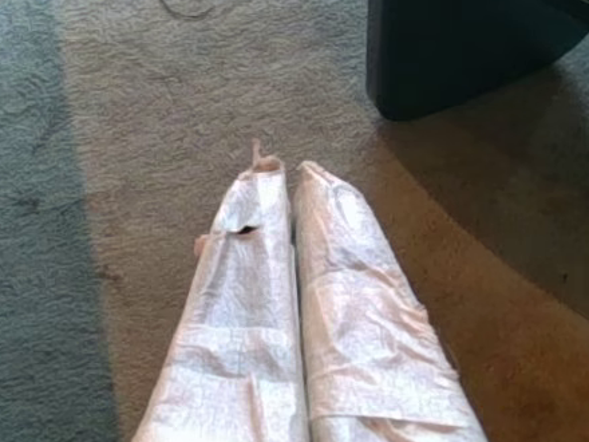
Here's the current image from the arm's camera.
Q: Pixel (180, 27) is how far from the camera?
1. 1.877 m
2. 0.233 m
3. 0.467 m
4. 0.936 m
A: 4.
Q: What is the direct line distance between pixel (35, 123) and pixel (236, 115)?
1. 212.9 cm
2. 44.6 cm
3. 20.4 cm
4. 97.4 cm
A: 3.
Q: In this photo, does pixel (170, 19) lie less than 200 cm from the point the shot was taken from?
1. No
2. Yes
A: 2.
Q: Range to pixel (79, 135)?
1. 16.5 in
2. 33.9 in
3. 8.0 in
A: 2.
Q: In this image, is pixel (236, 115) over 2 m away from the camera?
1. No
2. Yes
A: 1.
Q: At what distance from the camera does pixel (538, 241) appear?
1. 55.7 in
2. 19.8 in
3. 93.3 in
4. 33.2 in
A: 4.
